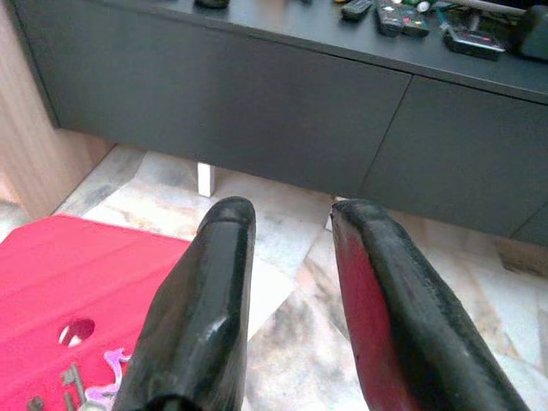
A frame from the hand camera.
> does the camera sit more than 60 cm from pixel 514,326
Yes
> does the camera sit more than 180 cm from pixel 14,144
No
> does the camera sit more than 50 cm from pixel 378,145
Yes
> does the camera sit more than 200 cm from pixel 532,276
No
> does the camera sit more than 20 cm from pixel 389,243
No
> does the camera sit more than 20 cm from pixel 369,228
No
